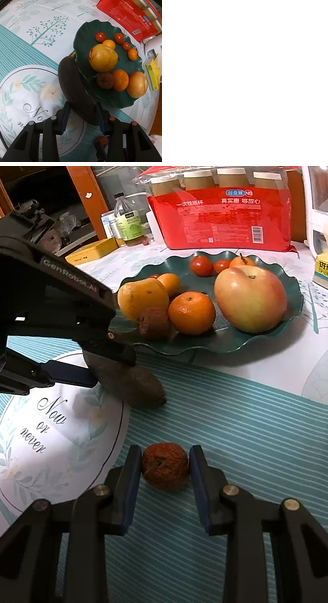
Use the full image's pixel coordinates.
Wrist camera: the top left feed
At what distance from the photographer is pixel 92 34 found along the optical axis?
15.9 centimetres

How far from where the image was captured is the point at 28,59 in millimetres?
116

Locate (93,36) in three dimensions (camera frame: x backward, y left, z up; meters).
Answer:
(-0.162, -0.031, 0.110)

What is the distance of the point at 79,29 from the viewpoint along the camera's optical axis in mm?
135

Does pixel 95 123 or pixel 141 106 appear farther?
pixel 141 106

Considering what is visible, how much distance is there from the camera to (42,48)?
129 mm

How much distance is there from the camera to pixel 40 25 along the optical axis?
0.430 ft

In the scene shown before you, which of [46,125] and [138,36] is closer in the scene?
[46,125]

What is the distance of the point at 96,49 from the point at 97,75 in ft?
0.17

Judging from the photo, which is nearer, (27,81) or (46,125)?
(46,125)

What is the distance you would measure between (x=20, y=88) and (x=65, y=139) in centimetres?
13.0

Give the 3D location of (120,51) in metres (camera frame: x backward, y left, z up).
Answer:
(-0.196, -0.119, 0.089)

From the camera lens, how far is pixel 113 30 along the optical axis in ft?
0.61

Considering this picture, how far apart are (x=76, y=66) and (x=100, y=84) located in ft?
0.17

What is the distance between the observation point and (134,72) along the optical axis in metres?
0.15

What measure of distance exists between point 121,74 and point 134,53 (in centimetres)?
11.4

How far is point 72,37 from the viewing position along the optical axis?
0.15 m

